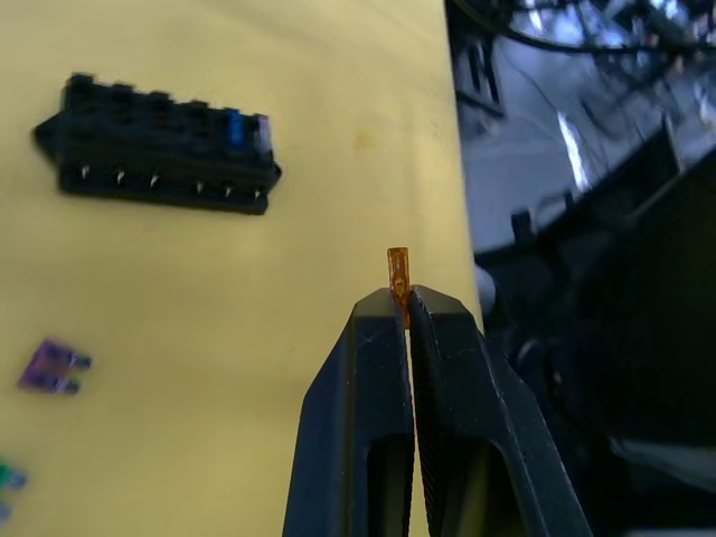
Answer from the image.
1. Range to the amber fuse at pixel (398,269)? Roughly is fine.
10cm
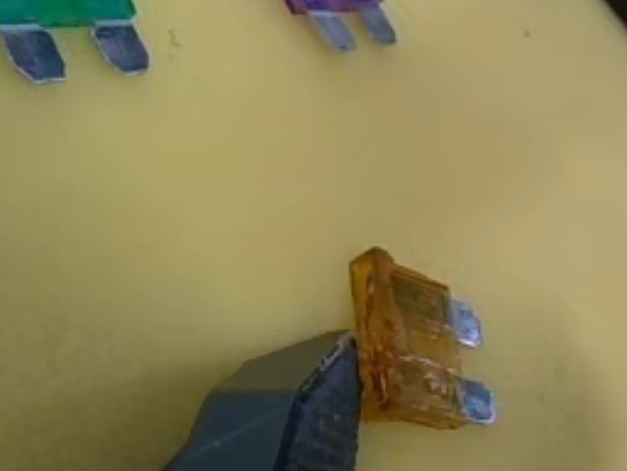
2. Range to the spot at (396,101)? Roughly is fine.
13cm
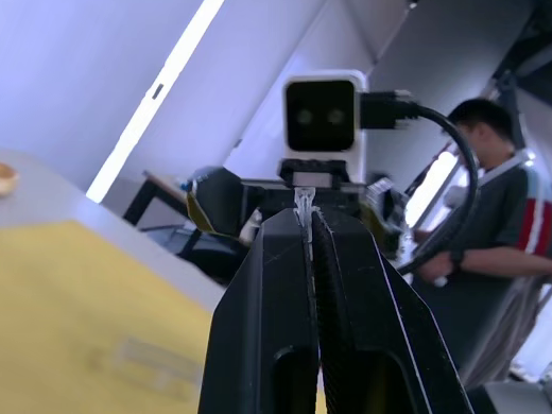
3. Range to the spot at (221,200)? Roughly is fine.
21cm
